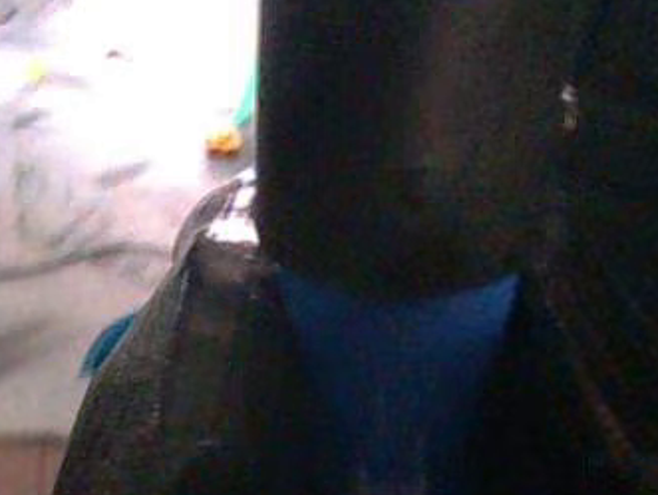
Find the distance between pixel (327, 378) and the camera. 2.9 in
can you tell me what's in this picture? it's a dark, blurry close-up with black shapes and a deep blue patch in the middle, and a bright, pale, wrinkled-looking surface with a few small colorful bits on the left.
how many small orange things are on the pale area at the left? just one
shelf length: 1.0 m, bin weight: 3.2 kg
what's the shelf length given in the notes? 1.0 m
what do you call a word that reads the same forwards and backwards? a palindrome
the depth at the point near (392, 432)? 2.9 in
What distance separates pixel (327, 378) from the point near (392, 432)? 0.3 in
